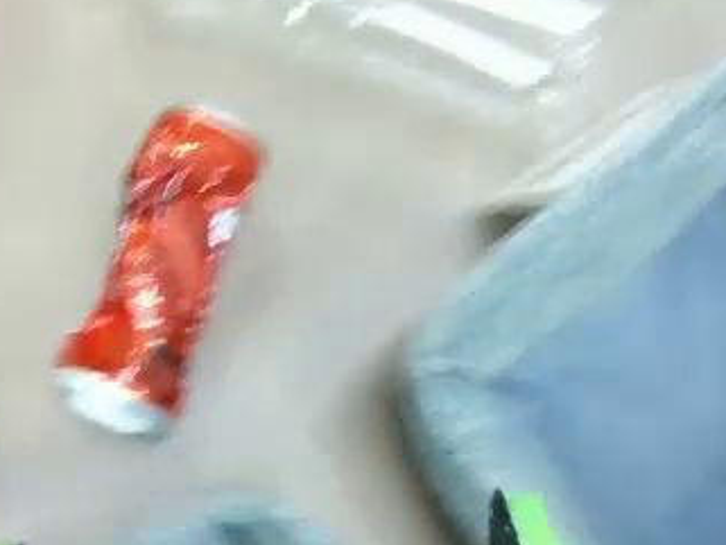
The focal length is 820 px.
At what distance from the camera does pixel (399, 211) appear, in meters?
0.375 meters.
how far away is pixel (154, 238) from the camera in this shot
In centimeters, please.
31.1 centimeters.
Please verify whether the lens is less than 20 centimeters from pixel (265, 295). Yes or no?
No.
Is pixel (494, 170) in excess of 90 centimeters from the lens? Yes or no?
No.
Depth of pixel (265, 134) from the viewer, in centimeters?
37.7 centimeters.
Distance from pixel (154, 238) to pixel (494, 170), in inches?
6.6 inches.
